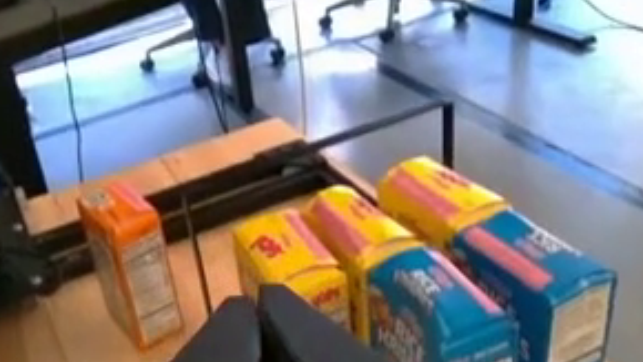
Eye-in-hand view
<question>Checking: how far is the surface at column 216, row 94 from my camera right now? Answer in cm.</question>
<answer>307.3 cm</answer>
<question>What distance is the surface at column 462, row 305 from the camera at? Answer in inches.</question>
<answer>13.9 in</answer>
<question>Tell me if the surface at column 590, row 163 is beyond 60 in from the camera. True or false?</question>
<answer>true</answer>
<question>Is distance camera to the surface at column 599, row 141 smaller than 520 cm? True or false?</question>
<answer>true</answer>
